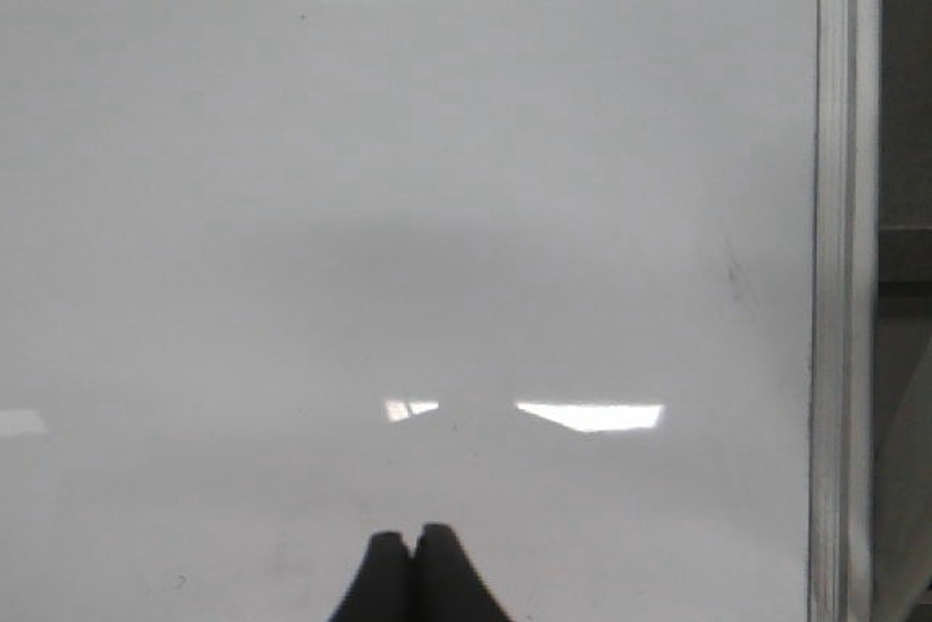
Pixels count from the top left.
To get the tool pointing straight at the whiteboard at [273, 283], which way do I go and by how much? No need to be exact.
To center the whiteboard at [273, 283] on the tool axis, the gripper moves 2 inches left and 0 inches up.

Would the hand remain short of the whiteboard at [273, 283] following a 10 inches forward move along its axis? (yes/no)
No.

